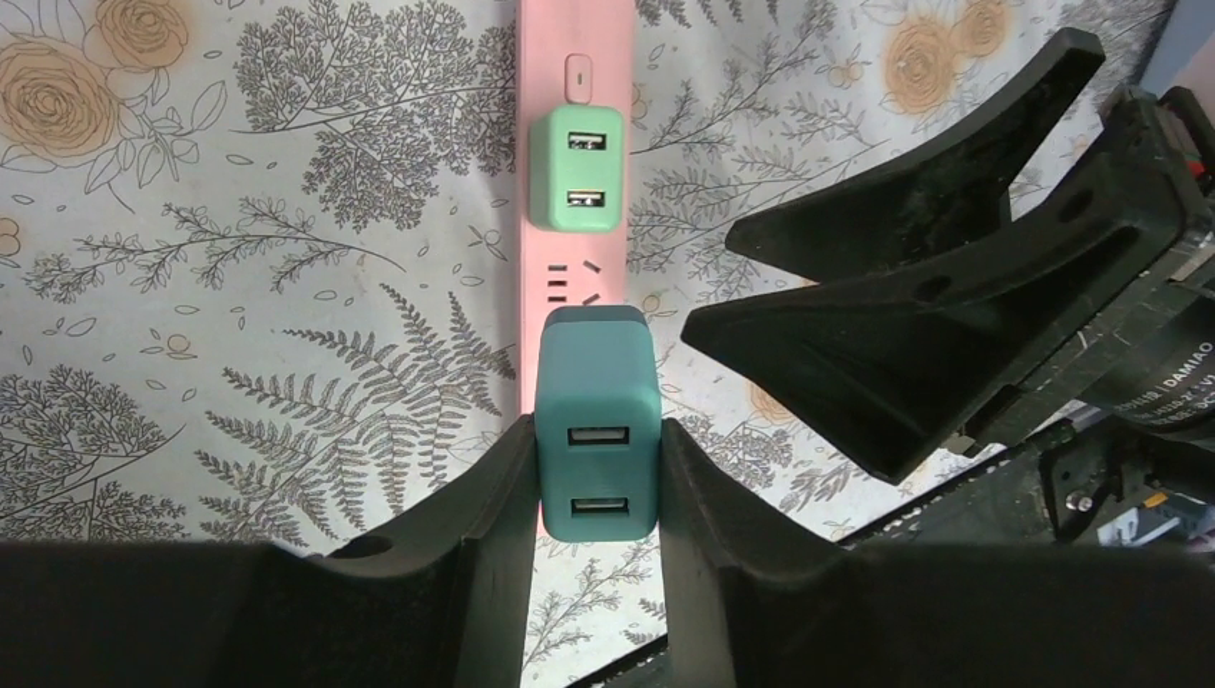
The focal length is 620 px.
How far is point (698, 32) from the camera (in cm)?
27.1
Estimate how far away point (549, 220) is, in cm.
19.9
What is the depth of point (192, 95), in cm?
22.5
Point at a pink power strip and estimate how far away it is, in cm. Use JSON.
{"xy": [573, 273], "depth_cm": 25.1}
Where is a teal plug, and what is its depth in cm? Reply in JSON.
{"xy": [599, 430], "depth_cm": 12.6}
